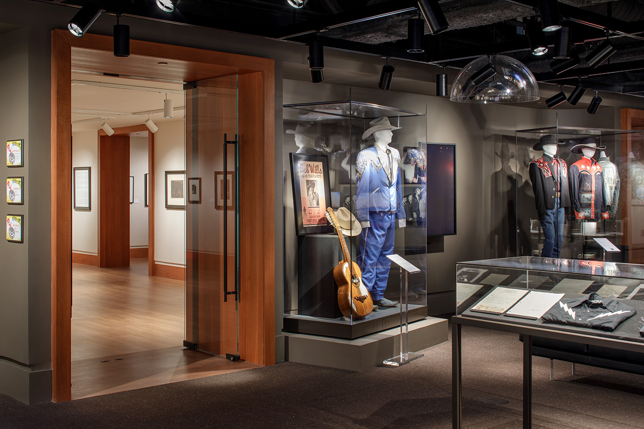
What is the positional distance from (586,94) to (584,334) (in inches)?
234

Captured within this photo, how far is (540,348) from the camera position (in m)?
4.50

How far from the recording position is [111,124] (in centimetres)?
1191

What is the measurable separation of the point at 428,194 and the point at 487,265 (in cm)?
400

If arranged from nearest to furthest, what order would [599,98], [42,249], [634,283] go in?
[634,283]
[42,249]
[599,98]

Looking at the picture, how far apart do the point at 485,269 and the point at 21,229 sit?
3.27m

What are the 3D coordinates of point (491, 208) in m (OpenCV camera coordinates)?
(2.42, -0.09, 8.16)

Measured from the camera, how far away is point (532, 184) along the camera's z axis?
7.46m

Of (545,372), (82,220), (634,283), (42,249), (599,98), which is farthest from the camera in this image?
(82,220)

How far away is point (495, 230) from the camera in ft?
26.8

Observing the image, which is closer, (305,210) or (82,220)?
(305,210)

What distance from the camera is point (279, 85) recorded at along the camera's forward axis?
537 cm

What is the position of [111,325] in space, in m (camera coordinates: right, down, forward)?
(-2.50, 1.32, 6.81)

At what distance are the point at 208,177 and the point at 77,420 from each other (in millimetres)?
2467

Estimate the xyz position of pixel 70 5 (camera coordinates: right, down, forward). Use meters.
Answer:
(-1.84, -1.53, 4.20)

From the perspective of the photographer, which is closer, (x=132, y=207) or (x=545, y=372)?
(x=545, y=372)

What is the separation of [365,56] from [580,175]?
334 centimetres

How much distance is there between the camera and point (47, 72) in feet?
13.6

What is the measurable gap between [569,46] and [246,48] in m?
2.68

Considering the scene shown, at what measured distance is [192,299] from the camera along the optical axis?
225 inches

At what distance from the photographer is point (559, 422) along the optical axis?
376 cm

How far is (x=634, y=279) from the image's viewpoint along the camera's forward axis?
9.54ft

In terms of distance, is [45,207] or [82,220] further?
[82,220]
